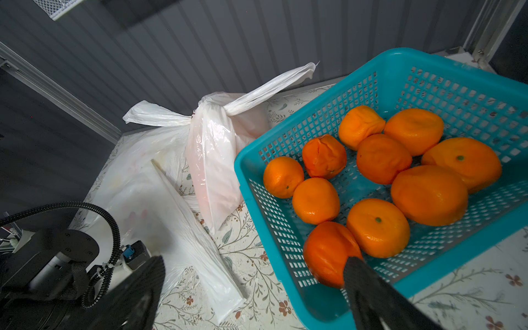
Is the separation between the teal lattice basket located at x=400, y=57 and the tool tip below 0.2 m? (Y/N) N
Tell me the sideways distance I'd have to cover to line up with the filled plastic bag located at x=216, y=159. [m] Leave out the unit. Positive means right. -0.070
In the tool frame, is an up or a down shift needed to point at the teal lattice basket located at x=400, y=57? up
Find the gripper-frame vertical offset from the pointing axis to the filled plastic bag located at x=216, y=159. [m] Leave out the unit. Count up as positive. -0.051
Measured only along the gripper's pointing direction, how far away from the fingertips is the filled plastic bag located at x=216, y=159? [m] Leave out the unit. 0.224
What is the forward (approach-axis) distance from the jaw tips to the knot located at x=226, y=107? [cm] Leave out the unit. 26.9
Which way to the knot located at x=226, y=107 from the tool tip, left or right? left
